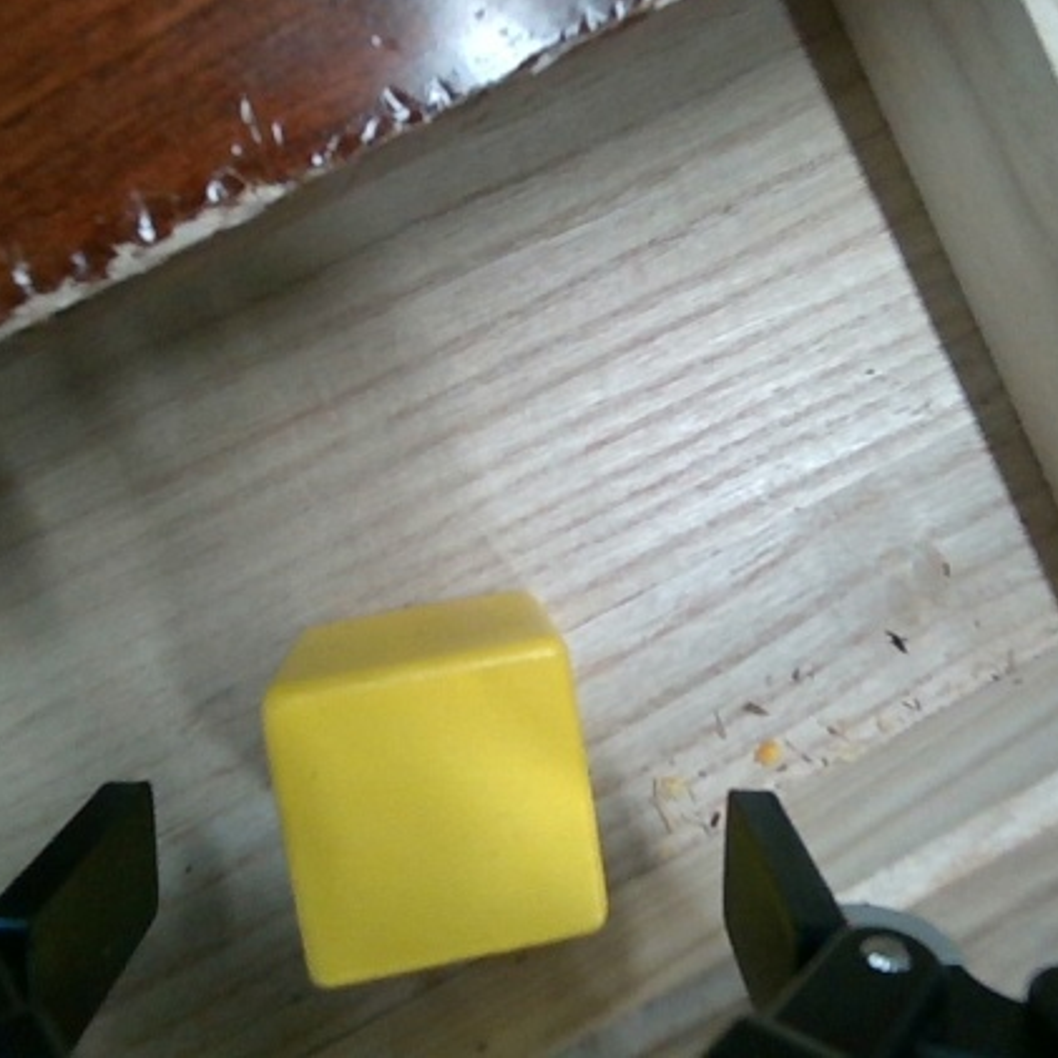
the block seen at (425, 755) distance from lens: 15.3 centimetres.
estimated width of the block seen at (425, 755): 4.9 centimetres.
